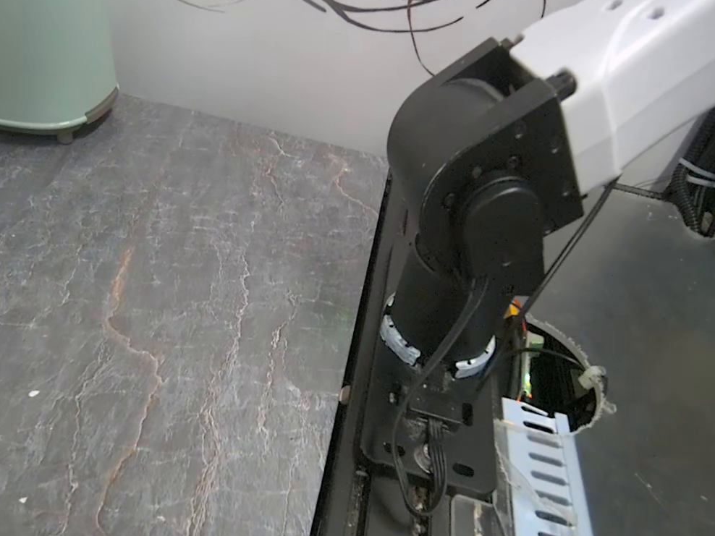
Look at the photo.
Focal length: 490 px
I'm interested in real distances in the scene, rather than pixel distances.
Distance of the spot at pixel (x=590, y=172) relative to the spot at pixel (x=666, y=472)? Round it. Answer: 0.17 m
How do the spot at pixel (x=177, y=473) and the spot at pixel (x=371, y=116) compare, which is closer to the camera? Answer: the spot at pixel (x=177, y=473)
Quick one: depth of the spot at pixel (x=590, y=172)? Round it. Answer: 0.22 m
